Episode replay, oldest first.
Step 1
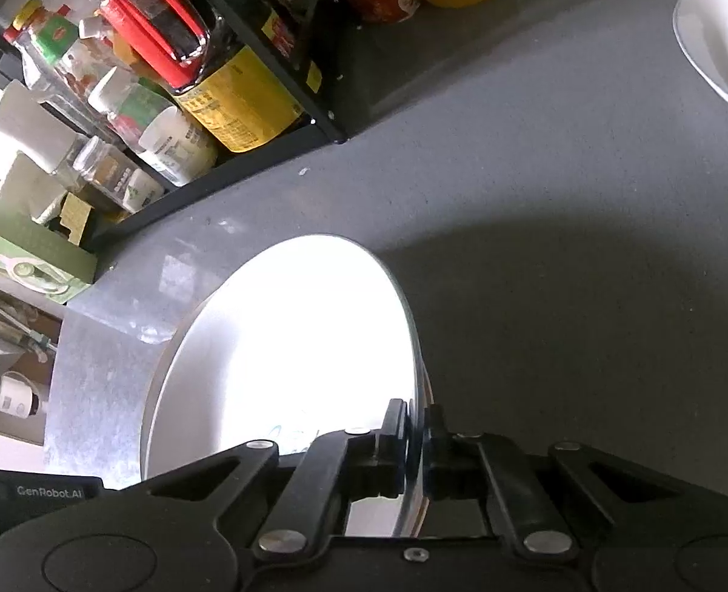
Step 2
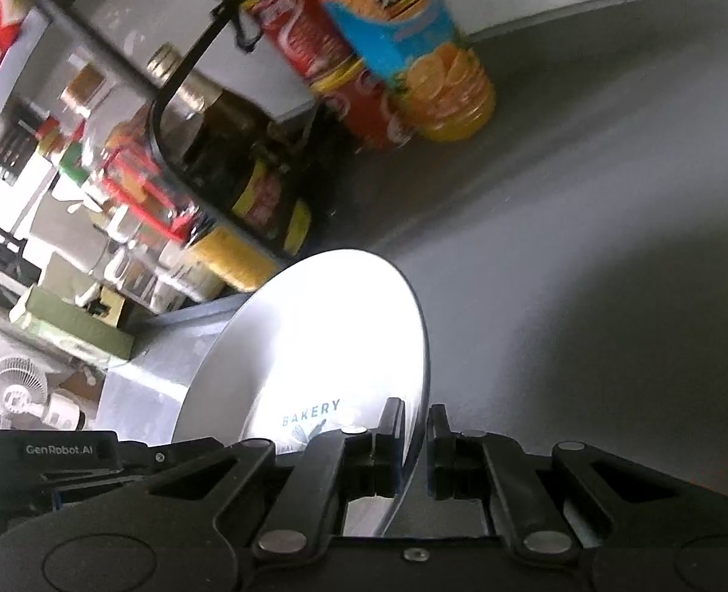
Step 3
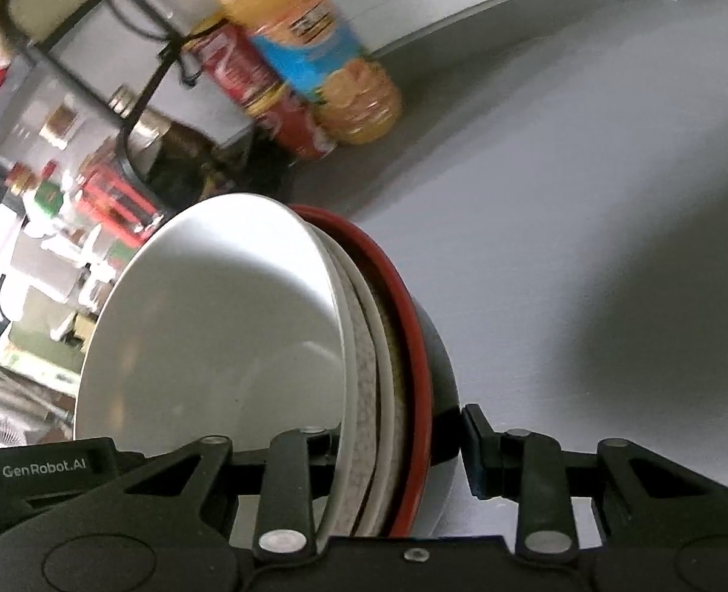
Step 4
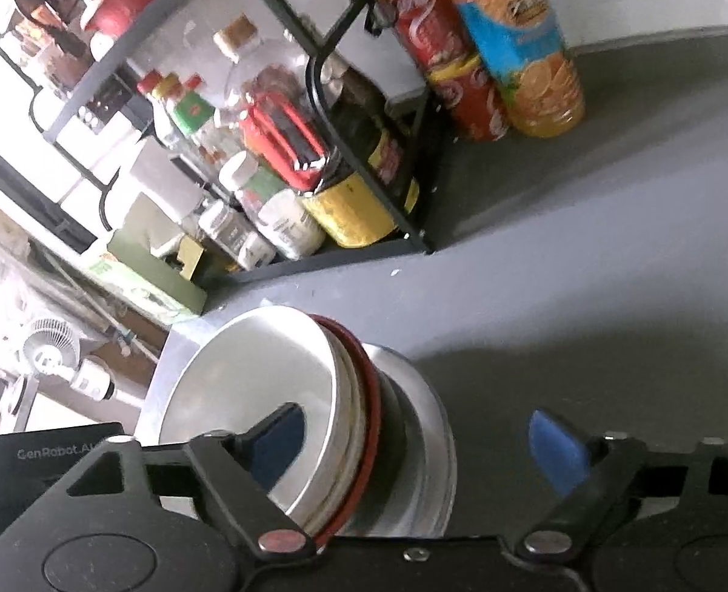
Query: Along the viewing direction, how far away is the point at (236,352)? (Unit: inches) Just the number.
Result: 11.7
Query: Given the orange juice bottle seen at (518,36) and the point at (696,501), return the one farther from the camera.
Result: orange juice bottle seen at (518,36)
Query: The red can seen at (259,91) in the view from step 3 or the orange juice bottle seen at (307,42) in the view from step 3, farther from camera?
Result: red can
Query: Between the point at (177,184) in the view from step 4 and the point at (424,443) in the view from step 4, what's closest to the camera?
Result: point at (424,443) in the view from step 4
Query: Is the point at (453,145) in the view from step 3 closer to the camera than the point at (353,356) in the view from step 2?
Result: no
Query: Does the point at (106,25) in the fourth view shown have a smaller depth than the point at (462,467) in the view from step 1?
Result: no
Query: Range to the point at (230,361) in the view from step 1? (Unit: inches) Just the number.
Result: 9.0
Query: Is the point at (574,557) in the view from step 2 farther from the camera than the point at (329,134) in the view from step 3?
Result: no
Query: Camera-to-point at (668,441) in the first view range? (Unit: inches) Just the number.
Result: 6.2
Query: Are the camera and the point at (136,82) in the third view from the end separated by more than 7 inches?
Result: yes
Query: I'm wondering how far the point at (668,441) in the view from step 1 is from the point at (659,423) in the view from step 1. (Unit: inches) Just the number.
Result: 0.4
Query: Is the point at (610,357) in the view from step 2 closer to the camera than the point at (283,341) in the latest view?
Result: yes
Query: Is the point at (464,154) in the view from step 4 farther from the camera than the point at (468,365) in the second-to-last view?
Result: yes
